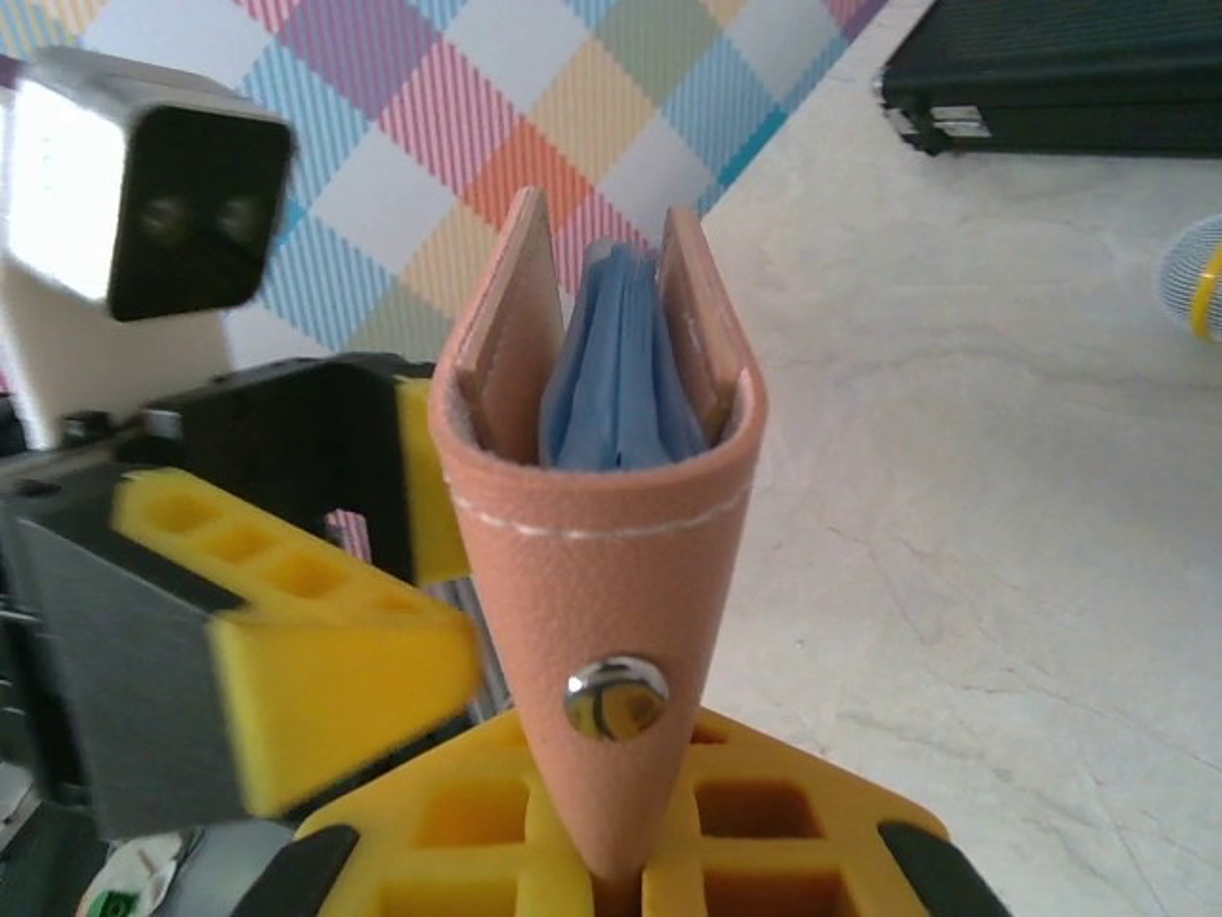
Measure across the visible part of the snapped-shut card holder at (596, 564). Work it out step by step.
Actual span: about 2.0 cm
Opposite edges: (453, 500), (733, 563)
Apparent span = sqrt((733 - 453)^2 + (563 - 500)^2) = 287 px
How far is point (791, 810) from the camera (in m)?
0.069
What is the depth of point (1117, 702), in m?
0.272
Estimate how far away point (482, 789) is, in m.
0.071
